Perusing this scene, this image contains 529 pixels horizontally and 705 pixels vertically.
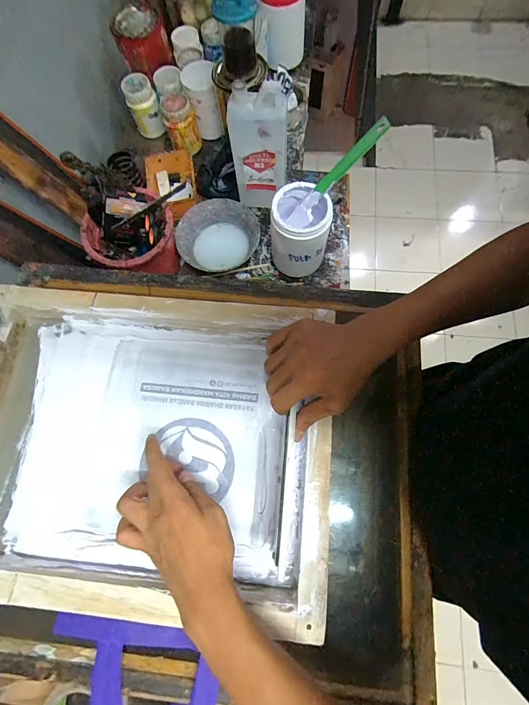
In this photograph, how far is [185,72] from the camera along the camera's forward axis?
2.125 feet

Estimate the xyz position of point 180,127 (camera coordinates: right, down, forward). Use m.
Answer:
(-0.177, -0.472, 0.677)

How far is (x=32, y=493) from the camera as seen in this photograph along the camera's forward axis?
39.0 cm

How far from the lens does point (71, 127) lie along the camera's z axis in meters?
0.734

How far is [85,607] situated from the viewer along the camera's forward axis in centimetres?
31.8

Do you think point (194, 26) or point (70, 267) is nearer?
point (70, 267)

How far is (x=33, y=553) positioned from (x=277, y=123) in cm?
68.9

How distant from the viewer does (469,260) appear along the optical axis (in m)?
0.344

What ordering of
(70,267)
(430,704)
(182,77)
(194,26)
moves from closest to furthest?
(430,704) < (70,267) < (182,77) < (194,26)

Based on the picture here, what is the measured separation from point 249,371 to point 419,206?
5.307 feet

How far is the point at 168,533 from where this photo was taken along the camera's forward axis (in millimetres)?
290

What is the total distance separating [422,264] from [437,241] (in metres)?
0.161

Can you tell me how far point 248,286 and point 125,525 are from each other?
333 mm

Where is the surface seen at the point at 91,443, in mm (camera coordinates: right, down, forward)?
(-223, 118, 407)

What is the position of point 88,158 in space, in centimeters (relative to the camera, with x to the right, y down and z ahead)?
(-42.9, -47.2, 78.5)

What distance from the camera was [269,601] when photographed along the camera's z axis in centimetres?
32.0

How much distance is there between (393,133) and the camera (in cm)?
164.6

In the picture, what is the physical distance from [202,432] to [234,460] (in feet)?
0.180

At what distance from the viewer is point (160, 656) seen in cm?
34.2

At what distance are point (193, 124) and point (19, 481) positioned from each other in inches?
28.72

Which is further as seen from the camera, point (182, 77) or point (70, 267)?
point (182, 77)

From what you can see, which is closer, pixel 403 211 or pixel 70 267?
pixel 70 267

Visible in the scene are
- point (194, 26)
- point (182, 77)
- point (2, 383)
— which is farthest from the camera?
point (194, 26)
